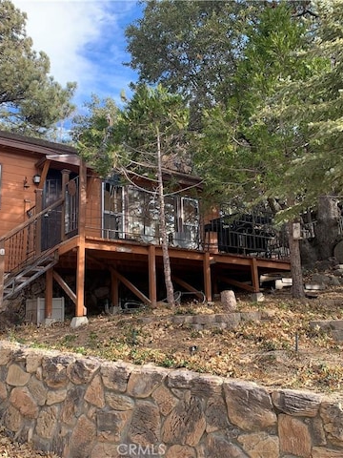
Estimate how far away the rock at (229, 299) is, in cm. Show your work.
Edges: (229, 289), (229, 311)
Physical span: about 37.2 cm
Span in pixels = 311 - 289 = 22 px
Focal length: about 450 px
Distance = focal length * physical span / span in pixels = 450 * 37.2 / 22 = 760.9 cm
